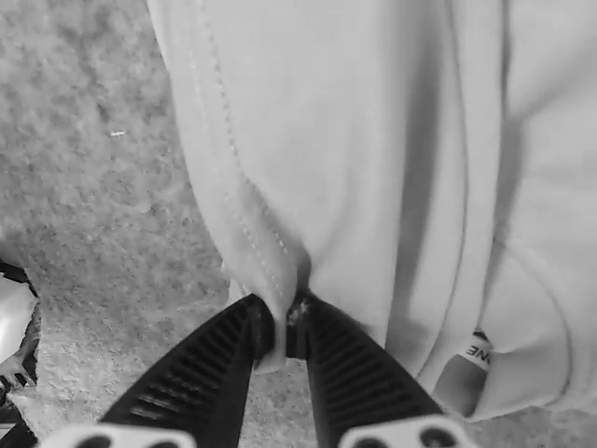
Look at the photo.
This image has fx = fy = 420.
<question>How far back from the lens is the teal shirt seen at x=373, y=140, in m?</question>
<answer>0.102</answer>
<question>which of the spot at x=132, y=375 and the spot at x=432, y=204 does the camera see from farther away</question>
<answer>spot at x=132, y=375</answer>
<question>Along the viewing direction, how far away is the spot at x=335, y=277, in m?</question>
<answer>0.120</answer>
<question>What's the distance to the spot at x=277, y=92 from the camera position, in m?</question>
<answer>0.107</answer>
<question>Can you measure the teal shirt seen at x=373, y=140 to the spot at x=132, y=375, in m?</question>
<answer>0.166</answer>
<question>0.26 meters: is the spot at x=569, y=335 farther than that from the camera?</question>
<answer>No</answer>
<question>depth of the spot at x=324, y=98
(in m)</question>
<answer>0.104</answer>
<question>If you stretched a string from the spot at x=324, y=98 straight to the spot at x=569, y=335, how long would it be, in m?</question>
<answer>0.088</answer>
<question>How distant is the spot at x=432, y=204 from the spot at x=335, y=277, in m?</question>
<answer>0.034</answer>
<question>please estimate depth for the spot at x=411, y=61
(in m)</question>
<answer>0.095</answer>
